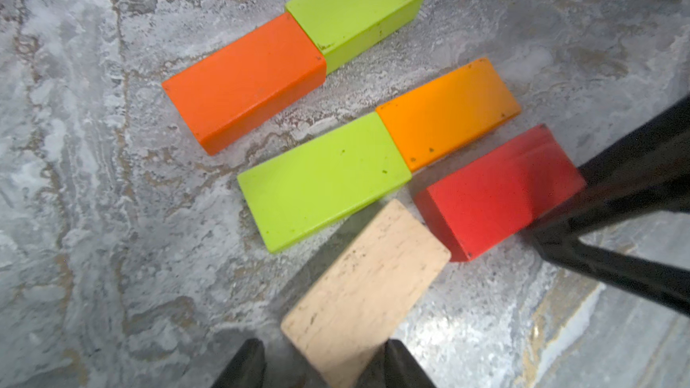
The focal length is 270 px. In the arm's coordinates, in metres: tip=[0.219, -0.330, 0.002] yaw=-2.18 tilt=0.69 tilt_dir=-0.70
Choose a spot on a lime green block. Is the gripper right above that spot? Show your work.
Lime green block: pixel (321, 177)
Spot straight below the gripper: (325, 355)
Offset right in the picture ≈ -0.003 m
Offset up in the picture ≈ 0.058 m
Picture right, in the arm's axes = (cos(yaw), sin(yaw)) = (cos(-2.18), sin(-2.18)) = (-0.572, -0.820)
Picture up, in the arm's axes = (-sin(yaw), cos(yaw)) = (0.820, -0.572)
Move = offset right × picture right + offset up × picture up = -0.003 × (-0.572, -0.820) + 0.058 × (0.820, -0.572) = (0.049, -0.031) m
Goal = tip + move = (0.219, -0.330) + (0.049, -0.031) = (0.268, -0.361) m
Length of the move = √(0.049² + (-0.031)²) = 0.058 m
Lined up (within 0.02 m)? 0.058 ≥ 0.02, so no
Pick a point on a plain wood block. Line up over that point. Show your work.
Plain wood block: pixel (365, 294)
Spot straight below the gripper: (325, 355)
Offset right in the picture ≈ 0.012 m
Offset up in the picture ≈ 0.022 m
Picture right, in the arm's axes = (cos(yaw), sin(yaw)) = (cos(-2.18), sin(-2.18)) = (-0.572, -0.820)
Picture up, in the arm's axes = (-sin(yaw), cos(yaw)) = (0.820, -0.572)
Move = offset right × picture right + offset up × picture up = 0.012 × (-0.572, -0.820) + 0.022 × (0.820, -0.572) = (0.011, -0.022) m
Goal = tip + move = (0.219, -0.330) + (0.011, -0.022) = (0.230, -0.352) m
Length of the move = √(0.011² + (-0.022)²) = 0.025 m
Lined up before moving (within 0.02 m)? 0.025 ≥ 0.02, so no
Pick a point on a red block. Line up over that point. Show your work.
Red block: pixel (498, 191)
Spot straight below the gripper: (325, 355)
Offset right in the picture ≈ 0.058 m
Offset up in the picture ≈ 0.053 m
Picture right, in the arm's axes = (cos(yaw), sin(yaw)) = (cos(-2.18), sin(-2.18)) = (-0.572, -0.820)
Picture up, in the arm's axes = (-sin(yaw), cos(yaw)) = (0.820, -0.572)
Move = offset right × picture right + offset up × picture up = 0.058 × (-0.572, -0.820) + 0.053 × (0.820, -0.572) = (0.010, -0.078) m
Goal = tip + move = (0.219, -0.330) + (0.010, -0.078) = (0.229, -0.408) m
Length of the move = √(0.010² + (-0.078)²) = 0.079 m
Lined up before moving (within 0.02 m)? 0.079 ≥ 0.02, so no
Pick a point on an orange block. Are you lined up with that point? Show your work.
Orange block: pixel (246, 81)
Spot straight below the gripper: (325, 355)
Offset right in the picture ≈ -0.030 m
Offset up in the picture ≈ 0.090 m
Picture right, in the arm's axes = (cos(yaw), sin(yaw)) = (cos(-2.18), sin(-2.18)) = (-0.572, -0.820)
Picture up, in the arm's axes = (-sin(yaw), cos(yaw)) = (0.820, -0.572)
Move = offset right × picture right + offset up × picture up = -0.030 × (-0.572, -0.820) + 0.090 × (0.820, -0.572) = (0.091, -0.027) m
Goal = tip + move = (0.219, -0.330) + (0.091, -0.027) = (0.310, -0.357) m
Length of the move = √(0.091² + (-0.027)²) = 0.095 m
Lined up (within 0.02 m)? 0.095 ≥ 0.02, so no
